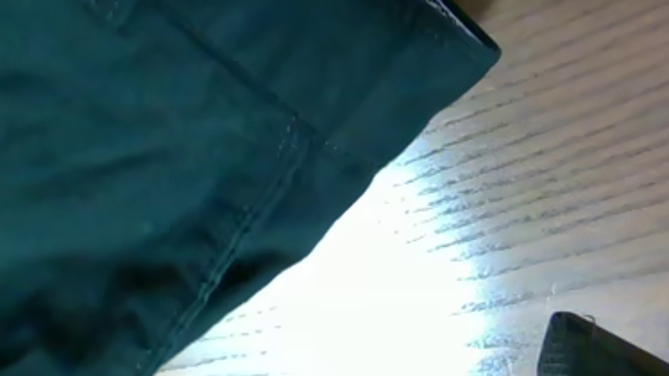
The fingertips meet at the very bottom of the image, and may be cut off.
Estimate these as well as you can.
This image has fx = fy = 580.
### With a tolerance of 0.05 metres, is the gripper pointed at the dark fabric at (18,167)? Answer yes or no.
No

